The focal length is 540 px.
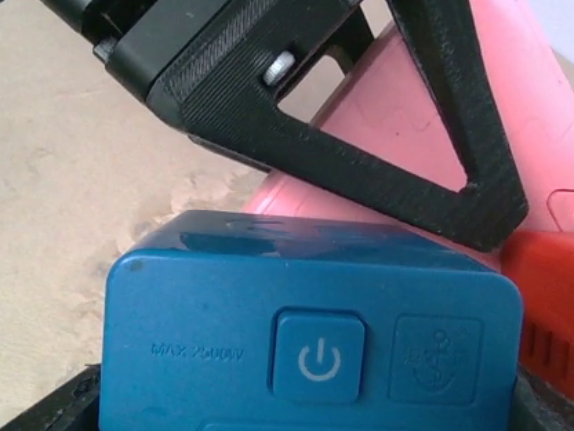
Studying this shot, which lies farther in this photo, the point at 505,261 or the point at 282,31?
the point at 505,261

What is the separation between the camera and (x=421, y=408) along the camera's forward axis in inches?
2.94

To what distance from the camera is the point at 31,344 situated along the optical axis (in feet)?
0.866

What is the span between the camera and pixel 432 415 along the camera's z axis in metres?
0.075

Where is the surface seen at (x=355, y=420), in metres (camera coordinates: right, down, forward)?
(0.009, 0.028, 0.074)

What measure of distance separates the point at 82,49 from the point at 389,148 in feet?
1.077

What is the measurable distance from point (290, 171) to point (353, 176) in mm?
14

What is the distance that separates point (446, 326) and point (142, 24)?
0.071 metres

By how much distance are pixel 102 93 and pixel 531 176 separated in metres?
0.306

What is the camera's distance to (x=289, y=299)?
0.072 meters

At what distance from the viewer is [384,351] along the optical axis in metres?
0.074

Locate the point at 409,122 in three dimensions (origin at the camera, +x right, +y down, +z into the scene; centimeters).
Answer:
(2.8, -2.2, 12.4)

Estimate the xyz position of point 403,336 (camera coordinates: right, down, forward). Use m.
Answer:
(0.016, 0.016, 0.074)

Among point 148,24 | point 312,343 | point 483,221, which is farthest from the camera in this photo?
point 483,221

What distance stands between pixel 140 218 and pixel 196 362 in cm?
25.2

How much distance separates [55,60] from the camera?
376 mm

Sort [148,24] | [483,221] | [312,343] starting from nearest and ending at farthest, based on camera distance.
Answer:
[312,343]
[148,24]
[483,221]

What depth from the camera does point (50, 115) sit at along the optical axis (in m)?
0.347

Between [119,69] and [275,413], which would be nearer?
[275,413]

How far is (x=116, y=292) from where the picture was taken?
72mm

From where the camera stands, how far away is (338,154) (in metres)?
0.110

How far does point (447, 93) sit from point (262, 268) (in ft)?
0.218

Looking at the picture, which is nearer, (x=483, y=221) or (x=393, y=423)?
(x=393, y=423)
